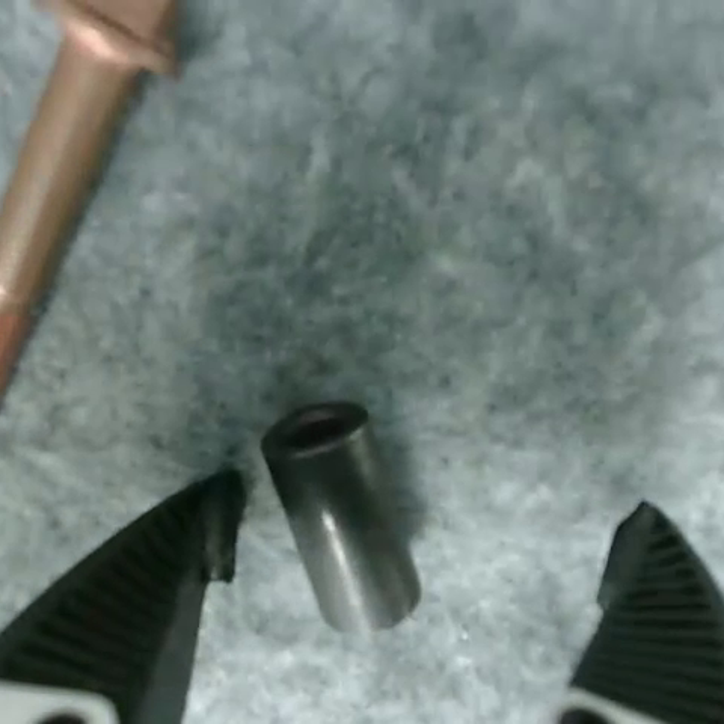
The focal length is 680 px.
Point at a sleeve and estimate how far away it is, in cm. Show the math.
Pixel: (338, 512)
Endpoints: (306, 406), (376, 629)
Size in pixels = √((376 − 306)² + (629 − 406)²) = 234 px
Real size ≈ 3.6 cm
Depth = focal length × real size / size in pixels = 680 × 3.6 / 234 = 10.5 cm
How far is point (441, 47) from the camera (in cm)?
9.1
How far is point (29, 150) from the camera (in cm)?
8.5
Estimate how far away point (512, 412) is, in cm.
10.8
